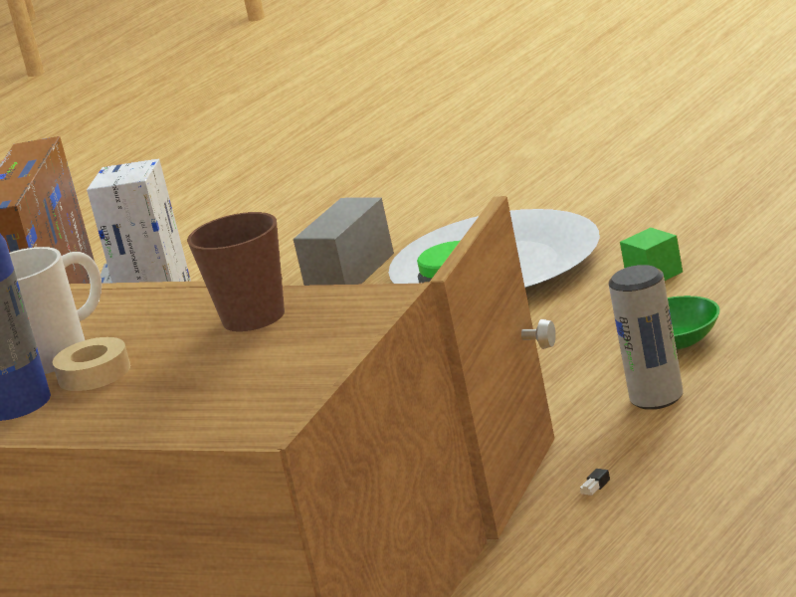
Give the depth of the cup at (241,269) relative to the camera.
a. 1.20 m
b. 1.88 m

b

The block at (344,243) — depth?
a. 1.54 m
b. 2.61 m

b

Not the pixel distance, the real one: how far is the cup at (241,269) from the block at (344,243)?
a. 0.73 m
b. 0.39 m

a

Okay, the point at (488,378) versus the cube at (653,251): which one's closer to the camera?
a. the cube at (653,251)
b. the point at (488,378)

b

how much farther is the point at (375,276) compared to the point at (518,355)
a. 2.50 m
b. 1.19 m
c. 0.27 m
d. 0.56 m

d

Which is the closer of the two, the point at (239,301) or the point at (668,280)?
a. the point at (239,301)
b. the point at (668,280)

a

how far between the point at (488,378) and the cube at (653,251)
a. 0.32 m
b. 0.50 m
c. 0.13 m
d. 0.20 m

b

